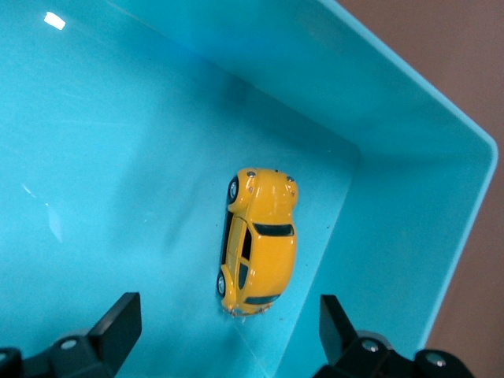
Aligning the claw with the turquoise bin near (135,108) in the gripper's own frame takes 61 mm left and 107 mm up.
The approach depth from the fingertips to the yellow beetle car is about 35 mm.
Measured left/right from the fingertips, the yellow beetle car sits 15 mm right.
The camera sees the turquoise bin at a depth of 186 mm.
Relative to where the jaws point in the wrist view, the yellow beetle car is 24 mm up.
